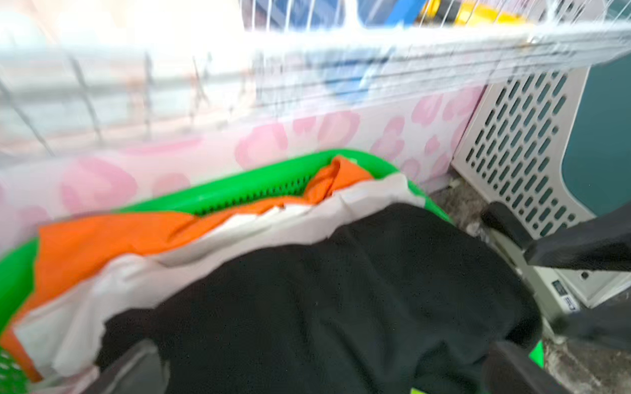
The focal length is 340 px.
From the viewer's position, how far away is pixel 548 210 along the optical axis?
1.387 ft

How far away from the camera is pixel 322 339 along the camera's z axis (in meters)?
0.202

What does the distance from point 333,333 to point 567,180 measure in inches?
14.39

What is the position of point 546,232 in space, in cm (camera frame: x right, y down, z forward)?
(29.8, 4.2, 43.0)

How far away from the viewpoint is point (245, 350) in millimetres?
200

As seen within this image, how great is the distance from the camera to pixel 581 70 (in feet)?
1.187

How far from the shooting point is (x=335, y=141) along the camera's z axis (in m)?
0.380

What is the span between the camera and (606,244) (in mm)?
137

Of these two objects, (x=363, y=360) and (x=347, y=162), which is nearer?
(x=363, y=360)

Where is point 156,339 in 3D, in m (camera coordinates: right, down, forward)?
(-0.091, 0.076, 0.205)

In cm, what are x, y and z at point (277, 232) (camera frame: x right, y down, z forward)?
(-3.1, 2.7, 29.1)

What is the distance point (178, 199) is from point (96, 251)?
0.074 m

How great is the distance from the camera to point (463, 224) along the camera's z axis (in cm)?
46.9

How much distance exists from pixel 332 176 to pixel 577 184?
295mm

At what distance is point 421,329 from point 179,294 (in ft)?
0.512

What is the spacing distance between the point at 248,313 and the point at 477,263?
0.165 meters

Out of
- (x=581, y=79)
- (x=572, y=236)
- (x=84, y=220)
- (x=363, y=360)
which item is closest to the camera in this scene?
(x=572, y=236)

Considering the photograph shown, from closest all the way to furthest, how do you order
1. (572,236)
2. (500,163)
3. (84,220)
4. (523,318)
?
(572,236) < (523,318) < (84,220) < (500,163)

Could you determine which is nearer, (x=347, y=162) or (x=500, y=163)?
(x=347, y=162)

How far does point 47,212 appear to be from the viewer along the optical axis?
11.00 inches

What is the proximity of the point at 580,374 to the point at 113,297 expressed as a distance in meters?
0.428

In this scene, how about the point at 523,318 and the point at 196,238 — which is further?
the point at 196,238

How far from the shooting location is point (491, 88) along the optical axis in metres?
0.459
